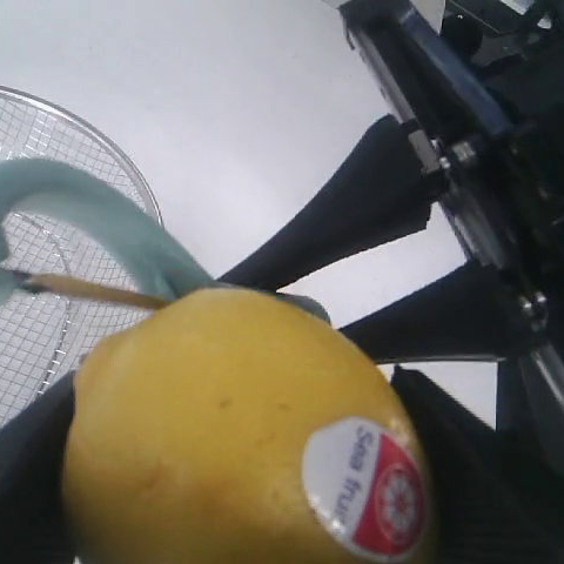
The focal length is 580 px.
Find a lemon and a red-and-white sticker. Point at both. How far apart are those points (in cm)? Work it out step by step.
Lemon: pixel (236, 435), depth ~ 7.7 cm
Red-and-white sticker: pixel (362, 481), depth ~ 7.7 cm
Gap across the image ~ 1.8 cm
Depth gap = 7.7 - 7.7 = 0.0 cm
Total distance = sqrt(gap across the image**2 + depth gap**2) = sqrt(1.8**2 + 0.0**2) = 1.8 cm
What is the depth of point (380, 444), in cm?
8.2
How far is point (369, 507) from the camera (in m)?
0.076
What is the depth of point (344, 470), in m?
0.077
